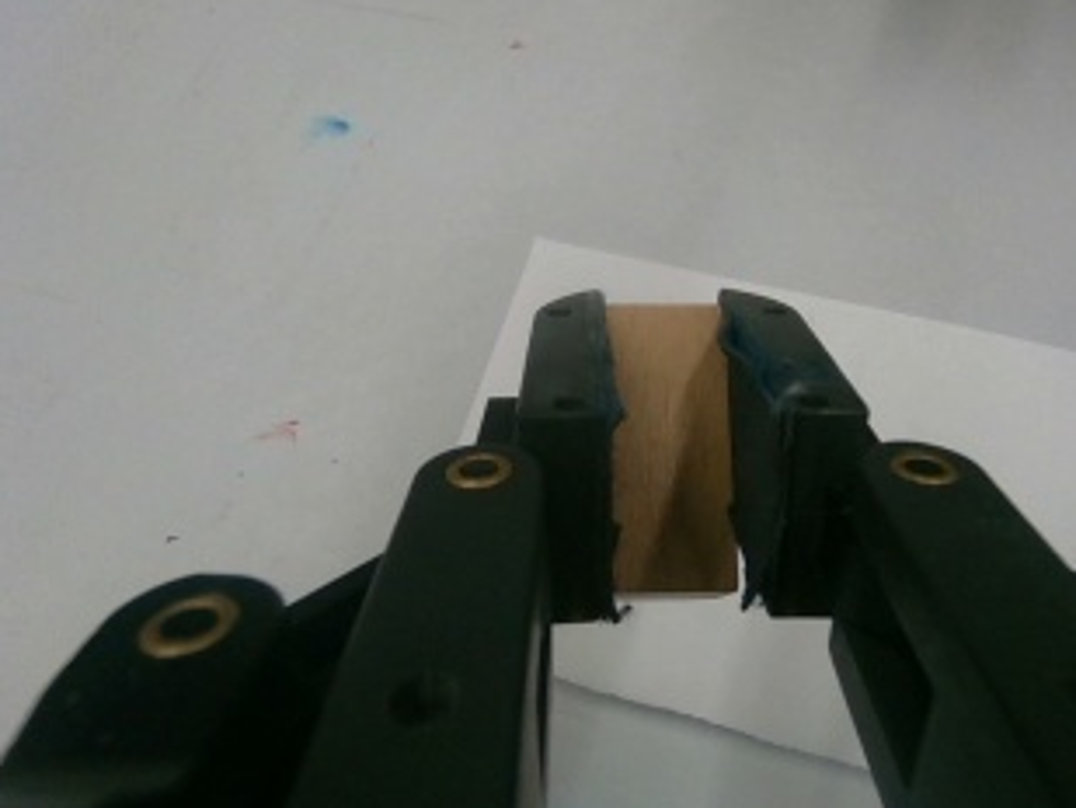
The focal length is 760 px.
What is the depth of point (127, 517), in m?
0.183
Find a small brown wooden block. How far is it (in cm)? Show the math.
Position in the image: (673, 454)
Endpoints: (668, 306), (676, 588)
Span in pixels = sqrt((676 - 668)**2 + (588 - 306)**2) = 282 px
Actual span ~ 4.0 cm
Distance from the camera = focal length * actual span / span in pixels = 760 * 4.0 / 282 = 10.8 cm
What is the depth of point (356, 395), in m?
0.189
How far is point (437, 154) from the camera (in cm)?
21.4
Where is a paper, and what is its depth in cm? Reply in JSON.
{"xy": [1032, 405], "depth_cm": 17.2}
